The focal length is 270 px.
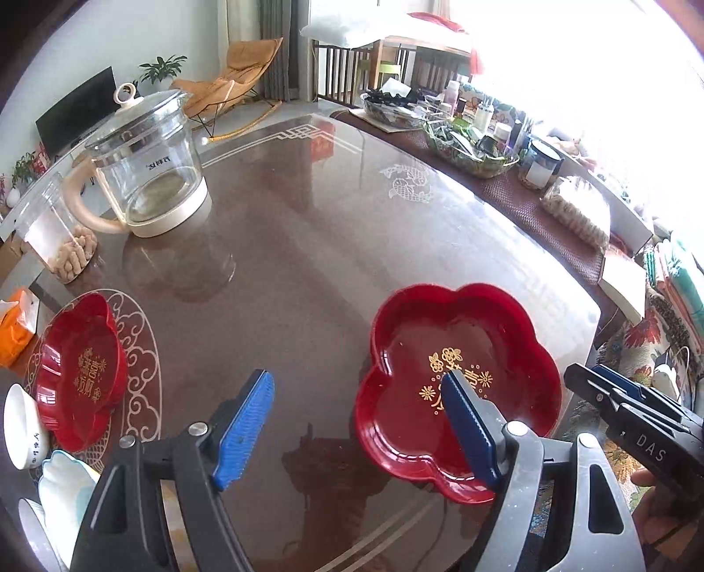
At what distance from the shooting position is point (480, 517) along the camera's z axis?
0.536ft

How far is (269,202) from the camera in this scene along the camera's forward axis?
0.344m

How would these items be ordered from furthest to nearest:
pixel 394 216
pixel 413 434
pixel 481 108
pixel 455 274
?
pixel 481 108, pixel 394 216, pixel 455 274, pixel 413 434

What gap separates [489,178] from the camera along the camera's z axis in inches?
21.35

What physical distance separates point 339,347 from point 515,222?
472 mm

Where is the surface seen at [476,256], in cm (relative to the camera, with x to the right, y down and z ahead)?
(15.1, -5.8, 31.4)

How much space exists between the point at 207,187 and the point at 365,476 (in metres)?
0.441

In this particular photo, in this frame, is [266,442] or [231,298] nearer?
[266,442]

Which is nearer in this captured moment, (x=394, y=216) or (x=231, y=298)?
(x=231, y=298)

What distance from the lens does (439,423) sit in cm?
19.1

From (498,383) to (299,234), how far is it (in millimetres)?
269

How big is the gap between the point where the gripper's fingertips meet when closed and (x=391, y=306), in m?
0.088

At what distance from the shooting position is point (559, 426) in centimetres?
20.7

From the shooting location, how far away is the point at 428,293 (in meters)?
0.220

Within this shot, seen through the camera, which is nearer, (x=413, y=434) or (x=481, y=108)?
(x=413, y=434)

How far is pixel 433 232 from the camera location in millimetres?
330

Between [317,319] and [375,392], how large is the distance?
0.098 metres

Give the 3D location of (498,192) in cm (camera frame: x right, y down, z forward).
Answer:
(32.3, -24.9, 51.7)

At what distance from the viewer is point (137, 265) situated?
0.904ft

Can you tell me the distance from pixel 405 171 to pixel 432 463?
410 mm

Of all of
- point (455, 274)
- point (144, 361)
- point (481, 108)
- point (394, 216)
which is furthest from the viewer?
point (481, 108)

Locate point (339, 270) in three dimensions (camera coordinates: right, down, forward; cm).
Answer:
(-1.8, -3.4, 28.8)

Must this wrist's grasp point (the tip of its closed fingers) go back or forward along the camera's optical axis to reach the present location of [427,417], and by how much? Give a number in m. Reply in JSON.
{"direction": "forward", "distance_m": 0.063}

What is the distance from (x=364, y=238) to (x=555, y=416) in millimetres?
276

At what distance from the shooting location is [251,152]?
1.384 ft

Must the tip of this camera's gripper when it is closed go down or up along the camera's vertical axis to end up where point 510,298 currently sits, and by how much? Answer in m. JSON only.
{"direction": "up", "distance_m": 0.039}

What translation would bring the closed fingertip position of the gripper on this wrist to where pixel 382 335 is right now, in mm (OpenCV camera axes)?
(21, -9, 78)
